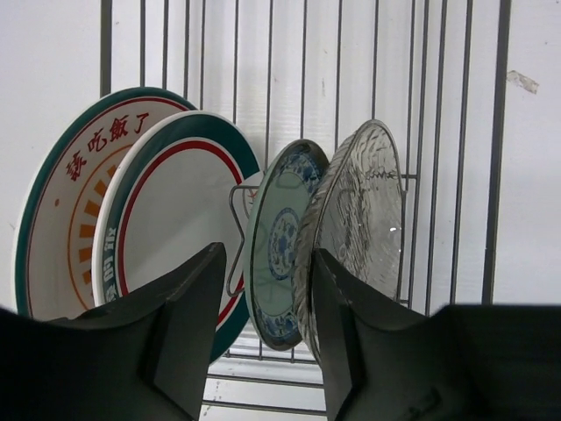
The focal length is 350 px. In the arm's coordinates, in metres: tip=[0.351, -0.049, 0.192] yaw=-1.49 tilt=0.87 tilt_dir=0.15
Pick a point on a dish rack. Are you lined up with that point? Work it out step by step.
Dish rack: pixel (250, 363)
Where the gripper would land if lowered vertically: (284, 235)
Offset right in the image ≈ -0.041 m
Offset up in the image ≈ -0.134 m
Image right, in the arm's axes = (cos(yaw), sin(yaw)) = (cos(-1.49), sin(-1.49)) = (0.081, -0.997)
Image up, in the arm's axes = (-sin(yaw), cos(yaw)) = (0.997, 0.081)
Move = offset right × image right + offset up × image up = -0.041 × (0.081, -0.997) + (-0.134) × (0.997, 0.081) = (-0.137, 0.030) m
Target = tip + move = (0.351, -0.049) + (-0.137, 0.030) = (0.214, -0.019) m
Length of the move = √((-0.137)² + 0.030²) = 0.140 m
Lined up (within 0.02 m)? 0.140 ≥ 0.02, so no
